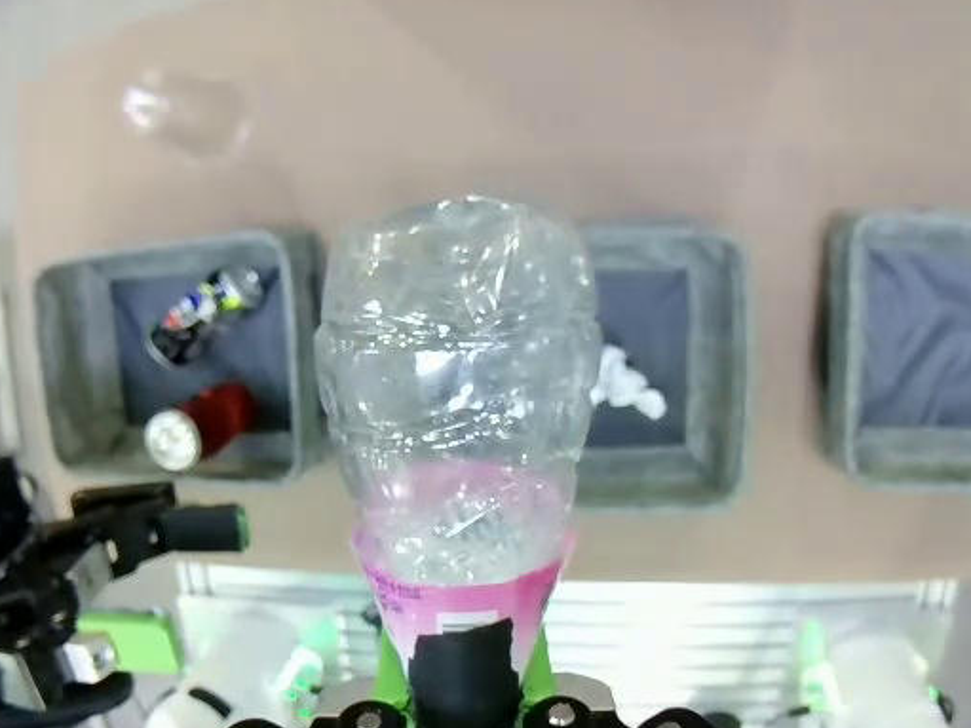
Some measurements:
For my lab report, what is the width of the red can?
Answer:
2.0 inches
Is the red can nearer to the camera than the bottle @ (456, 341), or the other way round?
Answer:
The bottle
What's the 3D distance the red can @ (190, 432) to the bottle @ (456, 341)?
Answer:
20.1 inches
